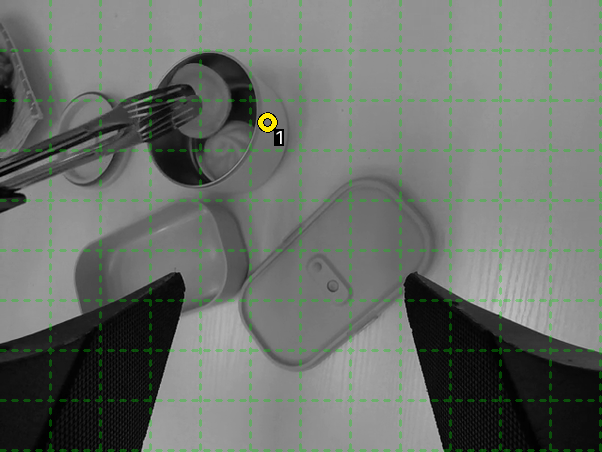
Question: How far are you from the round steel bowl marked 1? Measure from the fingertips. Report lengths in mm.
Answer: Straight-line range from the fingertips to the round steel bowl marked 1: 181 mm.

